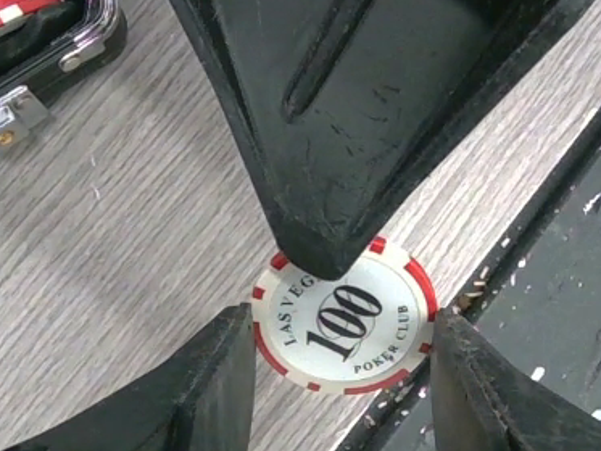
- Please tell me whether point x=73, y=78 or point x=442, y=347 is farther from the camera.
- Point x=73, y=78 is further.
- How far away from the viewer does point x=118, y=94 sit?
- It's about 242 millimeters away.
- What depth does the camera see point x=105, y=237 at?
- Roughly 237 millimeters from the viewpoint.
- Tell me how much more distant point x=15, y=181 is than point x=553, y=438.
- 161 millimeters.
